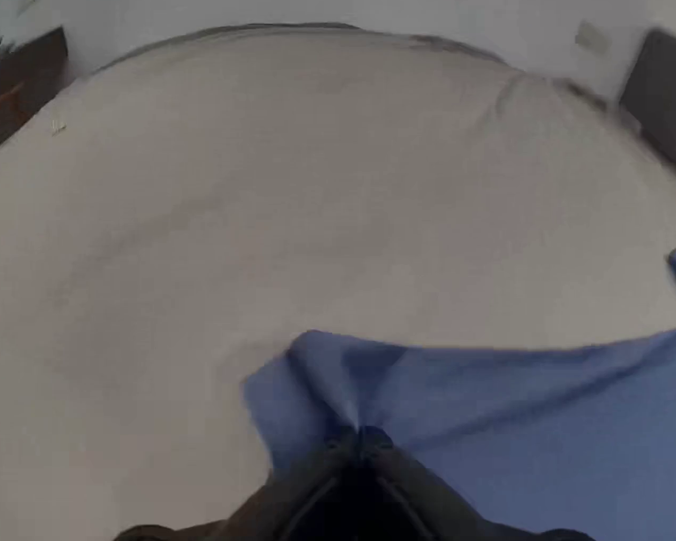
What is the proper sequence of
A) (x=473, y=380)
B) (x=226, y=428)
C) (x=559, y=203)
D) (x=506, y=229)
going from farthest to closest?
1. (x=559, y=203)
2. (x=506, y=229)
3. (x=473, y=380)
4. (x=226, y=428)

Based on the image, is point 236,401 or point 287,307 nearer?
point 236,401

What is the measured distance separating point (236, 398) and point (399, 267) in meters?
0.111

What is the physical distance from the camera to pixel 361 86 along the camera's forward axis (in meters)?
0.365

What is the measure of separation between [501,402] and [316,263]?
0.124m

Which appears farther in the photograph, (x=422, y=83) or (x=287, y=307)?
(x=422, y=83)

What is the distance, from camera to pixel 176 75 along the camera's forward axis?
0.421 metres

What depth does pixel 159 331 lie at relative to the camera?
135mm

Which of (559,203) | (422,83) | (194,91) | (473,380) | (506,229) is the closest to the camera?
(473,380)

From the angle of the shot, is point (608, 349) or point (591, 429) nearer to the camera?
point (591, 429)

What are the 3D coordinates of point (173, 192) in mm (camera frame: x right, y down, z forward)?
(-124, -61, 204)

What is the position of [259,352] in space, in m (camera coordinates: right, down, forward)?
(-0.037, 0.037, 0.134)

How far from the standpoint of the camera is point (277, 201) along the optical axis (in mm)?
200

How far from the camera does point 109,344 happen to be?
12.7 cm

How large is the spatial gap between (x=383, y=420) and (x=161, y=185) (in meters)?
0.228

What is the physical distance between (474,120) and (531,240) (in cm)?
21.6

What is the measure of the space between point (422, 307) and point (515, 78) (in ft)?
2.806

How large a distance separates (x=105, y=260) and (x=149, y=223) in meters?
0.040

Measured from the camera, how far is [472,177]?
0.241m

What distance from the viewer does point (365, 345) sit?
0.141 metres

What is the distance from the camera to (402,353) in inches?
5.48

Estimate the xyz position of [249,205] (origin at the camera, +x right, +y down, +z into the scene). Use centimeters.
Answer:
(-6.0, -4.4, 19.5)

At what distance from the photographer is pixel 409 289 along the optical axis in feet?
0.531
